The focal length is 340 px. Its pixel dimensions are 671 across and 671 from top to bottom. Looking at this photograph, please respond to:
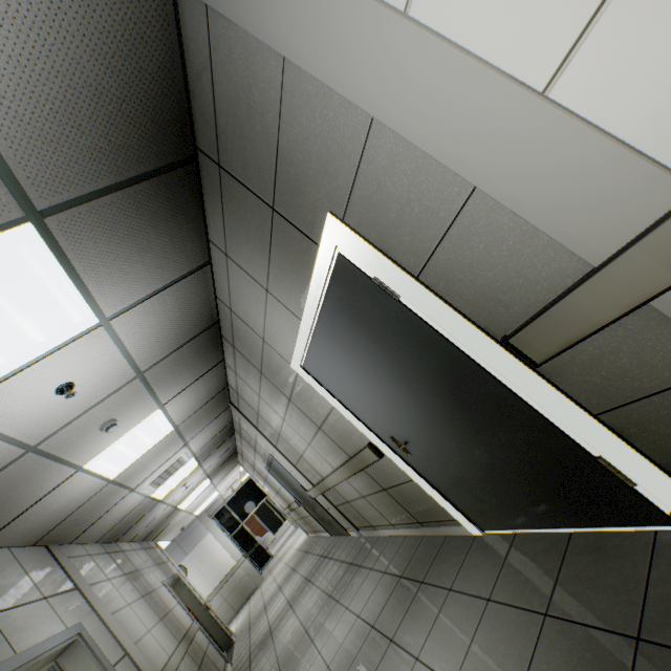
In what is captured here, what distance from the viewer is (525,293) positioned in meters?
1.33

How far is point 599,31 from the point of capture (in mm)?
817

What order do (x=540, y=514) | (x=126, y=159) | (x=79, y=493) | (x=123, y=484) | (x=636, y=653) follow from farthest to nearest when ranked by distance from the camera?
1. (x=123, y=484)
2. (x=79, y=493)
3. (x=540, y=514)
4. (x=126, y=159)
5. (x=636, y=653)

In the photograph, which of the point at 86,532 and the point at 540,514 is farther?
the point at 86,532

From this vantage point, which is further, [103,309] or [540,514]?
[103,309]

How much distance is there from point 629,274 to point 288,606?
306 inches

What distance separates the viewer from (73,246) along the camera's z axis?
1987 millimetres

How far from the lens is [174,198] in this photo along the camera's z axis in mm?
2307

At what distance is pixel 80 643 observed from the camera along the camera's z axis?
3477 millimetres

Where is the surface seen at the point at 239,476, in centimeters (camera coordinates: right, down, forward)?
(-384, 565, 1344)

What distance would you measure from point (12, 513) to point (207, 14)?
4.48 metres

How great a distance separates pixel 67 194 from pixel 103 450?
10.5 feet

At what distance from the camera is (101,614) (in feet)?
13.6

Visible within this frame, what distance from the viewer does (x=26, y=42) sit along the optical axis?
1302 mm

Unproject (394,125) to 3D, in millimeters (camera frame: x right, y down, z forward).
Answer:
(219, -778, 1241)

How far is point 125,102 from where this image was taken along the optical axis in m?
1.69

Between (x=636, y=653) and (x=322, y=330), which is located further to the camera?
(x=322, y=330)

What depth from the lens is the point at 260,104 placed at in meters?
1.64

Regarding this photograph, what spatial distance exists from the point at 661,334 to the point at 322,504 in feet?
21.1

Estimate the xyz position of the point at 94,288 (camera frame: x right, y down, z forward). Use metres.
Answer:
(-1.65, -0.32, 2.30)

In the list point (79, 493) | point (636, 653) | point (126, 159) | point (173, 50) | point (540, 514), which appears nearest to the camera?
point (636, 653)

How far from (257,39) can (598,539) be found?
299 cm

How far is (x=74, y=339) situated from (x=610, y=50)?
3157 millimetres
